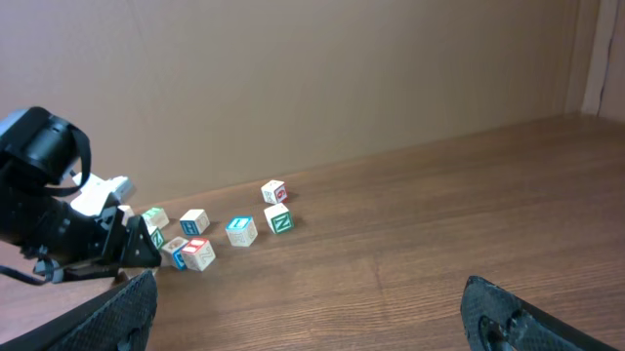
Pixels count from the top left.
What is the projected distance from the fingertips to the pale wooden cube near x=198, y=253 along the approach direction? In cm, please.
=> 26 cm
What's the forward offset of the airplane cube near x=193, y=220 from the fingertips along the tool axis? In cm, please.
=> 34 cm
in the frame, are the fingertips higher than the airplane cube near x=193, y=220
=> no
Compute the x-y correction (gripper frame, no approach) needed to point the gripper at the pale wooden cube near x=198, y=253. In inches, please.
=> 6 in to the left, 8 in down
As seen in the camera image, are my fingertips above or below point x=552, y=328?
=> above
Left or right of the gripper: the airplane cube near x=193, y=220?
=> left
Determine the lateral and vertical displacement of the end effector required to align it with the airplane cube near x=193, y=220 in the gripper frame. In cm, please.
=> 18 cm to the left, 20 cm down
